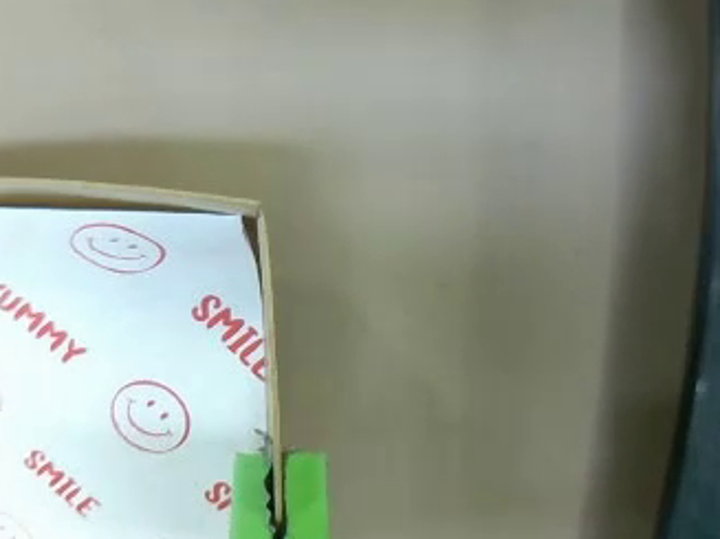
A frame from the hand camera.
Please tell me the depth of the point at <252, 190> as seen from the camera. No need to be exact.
161mm
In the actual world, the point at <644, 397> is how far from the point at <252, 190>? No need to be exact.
99mm
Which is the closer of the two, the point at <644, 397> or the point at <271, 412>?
The point at <271, 412>
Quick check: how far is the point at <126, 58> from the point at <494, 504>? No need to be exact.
129mm
